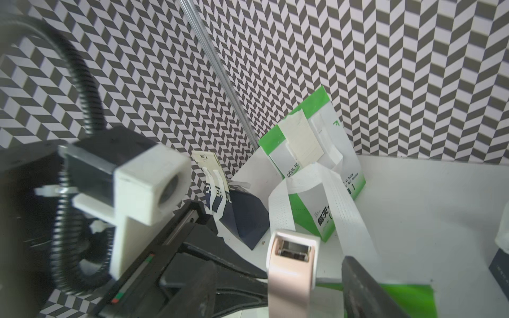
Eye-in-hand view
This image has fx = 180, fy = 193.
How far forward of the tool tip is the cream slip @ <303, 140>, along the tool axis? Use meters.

0.301m.

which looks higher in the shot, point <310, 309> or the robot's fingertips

The robot's fingertips.

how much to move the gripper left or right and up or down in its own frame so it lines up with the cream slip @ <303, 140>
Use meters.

0.071m right, 0.036m down.

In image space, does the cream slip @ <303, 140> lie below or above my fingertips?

Above.

